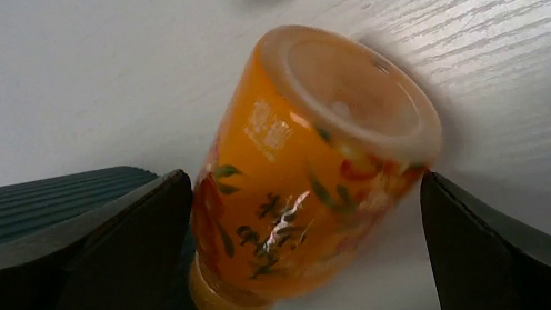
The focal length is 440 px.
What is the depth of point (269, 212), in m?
0.118
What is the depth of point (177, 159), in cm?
23.1
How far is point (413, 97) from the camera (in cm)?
14.5
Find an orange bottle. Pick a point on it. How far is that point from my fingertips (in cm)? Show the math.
Where the fingertips would meet: at (306, 182), depth ≈ 14.9 cm
Orange bottle: at (328, 136), depth ≈ 10.9 cm
Forward = object depth - fingertip depth = 10.9 - 14.9 = -4.0 cm
Right of the fingertips ≈ 0.7 cm
Down from the fingertips ≈ -1.6 cm
Distance = √(forward² + right² + down²) = √((-4.0)² + 0.7² + (-1.6)²) = 4.4 cm
